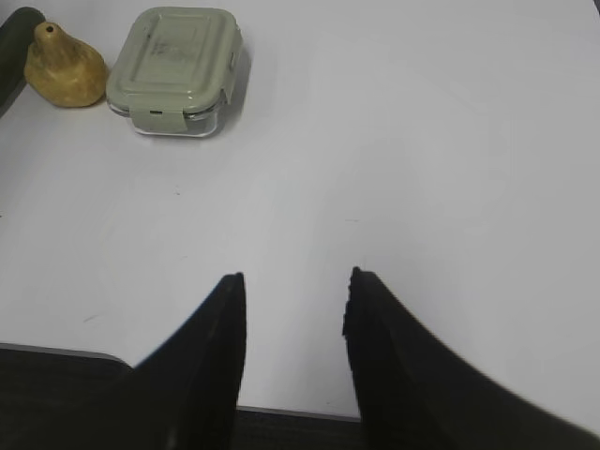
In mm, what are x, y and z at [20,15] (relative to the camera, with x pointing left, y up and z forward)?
(290, 198, 477)

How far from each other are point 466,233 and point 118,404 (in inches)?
13.70

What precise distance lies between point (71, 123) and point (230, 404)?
428mm

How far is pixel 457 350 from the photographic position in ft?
1.06

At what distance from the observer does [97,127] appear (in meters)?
0.45

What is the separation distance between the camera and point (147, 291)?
35.2cm

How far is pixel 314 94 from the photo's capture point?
0.47 meters

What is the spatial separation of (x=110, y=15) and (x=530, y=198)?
1.623 feet

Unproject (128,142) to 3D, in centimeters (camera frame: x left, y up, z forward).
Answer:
(16.3, 6.1, 43.6)

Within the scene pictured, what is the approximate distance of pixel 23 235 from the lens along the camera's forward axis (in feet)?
1.25

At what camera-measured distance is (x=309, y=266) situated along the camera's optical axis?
0.36 m

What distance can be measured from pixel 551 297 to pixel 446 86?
231 mm

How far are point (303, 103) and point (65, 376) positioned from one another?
309mm

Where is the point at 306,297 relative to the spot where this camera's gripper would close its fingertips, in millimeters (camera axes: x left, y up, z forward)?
(-4, -42, 226)

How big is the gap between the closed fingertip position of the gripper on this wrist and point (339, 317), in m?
0.23

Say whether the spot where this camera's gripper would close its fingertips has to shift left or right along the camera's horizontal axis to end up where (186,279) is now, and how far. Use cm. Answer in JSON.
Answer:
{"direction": "left", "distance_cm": 8.9}

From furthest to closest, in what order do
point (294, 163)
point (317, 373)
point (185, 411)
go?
point (294, 163) → point (317, 373) → point (185, 411)

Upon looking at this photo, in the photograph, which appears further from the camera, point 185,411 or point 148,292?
point 148,292

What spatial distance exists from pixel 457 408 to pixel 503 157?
0.39 m

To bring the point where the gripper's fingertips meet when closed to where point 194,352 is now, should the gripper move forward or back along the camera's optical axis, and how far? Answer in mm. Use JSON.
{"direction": "back", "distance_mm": 40}

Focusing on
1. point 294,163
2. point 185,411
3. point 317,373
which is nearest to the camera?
point 185,411

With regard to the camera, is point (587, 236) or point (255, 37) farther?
point (255, 37)

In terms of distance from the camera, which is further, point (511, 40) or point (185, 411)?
point (511, 40)

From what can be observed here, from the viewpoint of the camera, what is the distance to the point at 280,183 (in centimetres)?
40.7

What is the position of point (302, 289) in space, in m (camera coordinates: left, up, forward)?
(0.000, -0.062, 0.351)

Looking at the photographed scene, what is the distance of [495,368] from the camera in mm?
317

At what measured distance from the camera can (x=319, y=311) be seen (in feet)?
1.12
